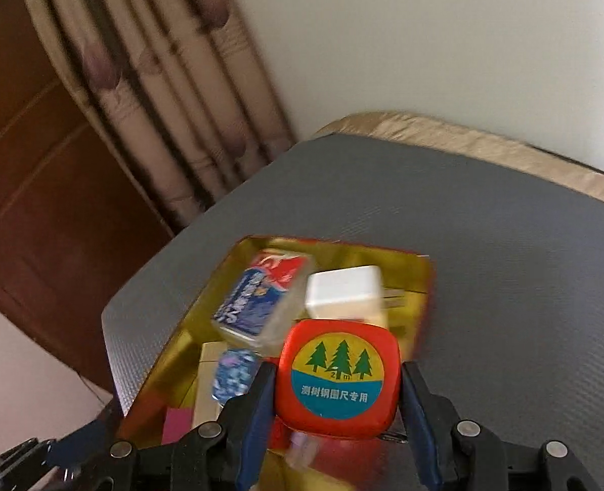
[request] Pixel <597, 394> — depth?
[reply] Looks like 13.1 centimetres.
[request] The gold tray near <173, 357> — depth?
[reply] Looks like 24.1 centimetres.
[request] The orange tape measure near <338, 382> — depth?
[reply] Looks like 9.7 centimetres.
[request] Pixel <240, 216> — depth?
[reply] Looks like 45.8 centimetres.
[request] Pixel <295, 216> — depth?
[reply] Looks like 40.6 centimetres.
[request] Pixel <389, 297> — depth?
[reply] Looks like 25.1 centimetres.
